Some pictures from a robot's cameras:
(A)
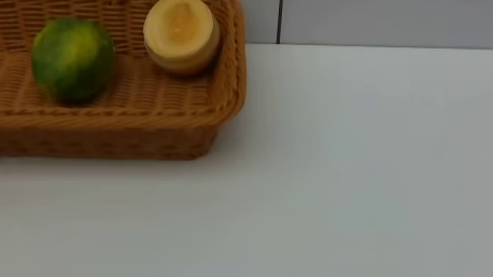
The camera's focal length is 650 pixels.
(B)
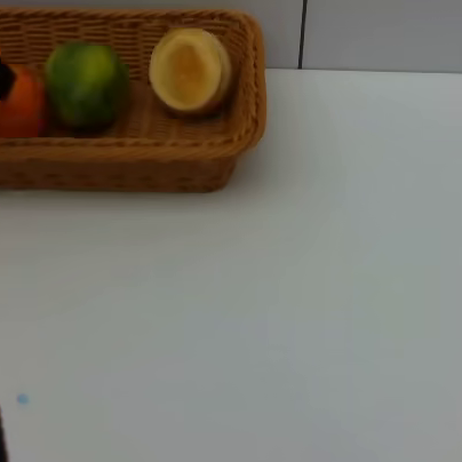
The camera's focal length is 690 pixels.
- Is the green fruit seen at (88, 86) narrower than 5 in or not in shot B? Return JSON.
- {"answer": true}
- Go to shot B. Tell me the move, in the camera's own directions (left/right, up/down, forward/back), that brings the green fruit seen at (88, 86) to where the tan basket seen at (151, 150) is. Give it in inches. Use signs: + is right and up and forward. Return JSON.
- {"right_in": 2.3, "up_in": -2.3, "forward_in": -2.7}
